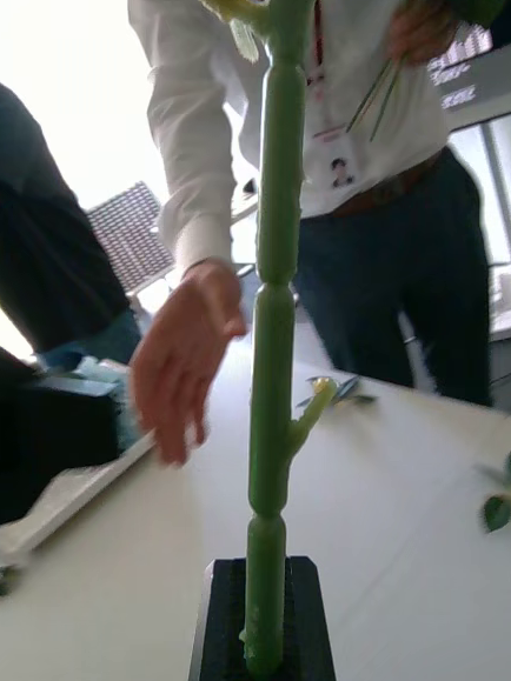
| the surface at (243, 202) range from camera (inches) | 112.2 |
| the surface at (130, 655) camera depth (inches) | 20.2 |
| the surface at (479, 455) depth estimate (inches) | 20.8 |
| true distance the surface at (377, 85) to the surface at (130, 655) (inches) | 32.4 |
